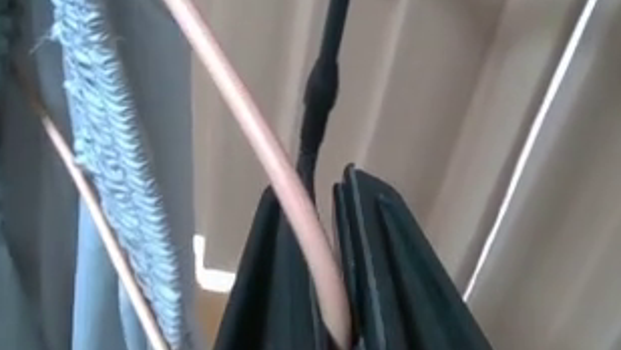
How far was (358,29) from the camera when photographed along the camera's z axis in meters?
0.868

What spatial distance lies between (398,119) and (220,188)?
1.434 ft

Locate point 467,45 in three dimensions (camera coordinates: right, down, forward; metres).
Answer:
(0.180, -0.148, 0.772)

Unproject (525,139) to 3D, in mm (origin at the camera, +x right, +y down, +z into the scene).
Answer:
(250, -40, 776)

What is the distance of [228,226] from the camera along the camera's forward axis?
1255 mm

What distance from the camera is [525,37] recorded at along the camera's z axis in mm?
724

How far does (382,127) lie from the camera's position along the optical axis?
35.71 inches

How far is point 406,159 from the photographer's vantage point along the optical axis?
90.3 cm

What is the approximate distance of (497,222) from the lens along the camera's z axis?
848mm

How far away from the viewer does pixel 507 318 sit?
2.964ft

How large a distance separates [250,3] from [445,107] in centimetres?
33.0

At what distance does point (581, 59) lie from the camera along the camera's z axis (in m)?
0.696

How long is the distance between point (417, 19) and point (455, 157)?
0.181m

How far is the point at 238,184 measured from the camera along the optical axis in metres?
1.182

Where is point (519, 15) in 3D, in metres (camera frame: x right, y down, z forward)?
(0.223, -0.169, 0.717)
